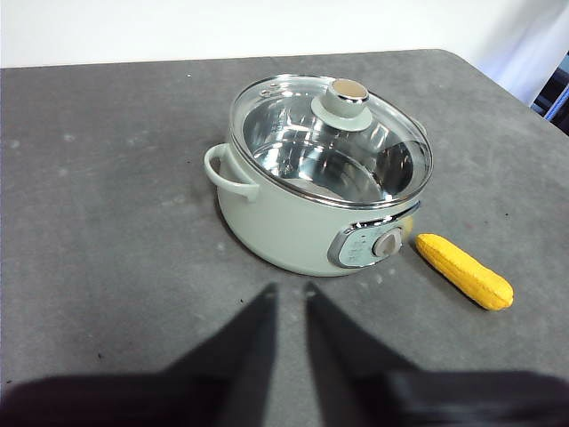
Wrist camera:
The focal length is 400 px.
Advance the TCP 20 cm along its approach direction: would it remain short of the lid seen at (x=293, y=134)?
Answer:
Yes
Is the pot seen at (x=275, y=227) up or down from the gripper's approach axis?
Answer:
Down
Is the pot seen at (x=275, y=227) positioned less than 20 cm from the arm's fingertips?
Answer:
No
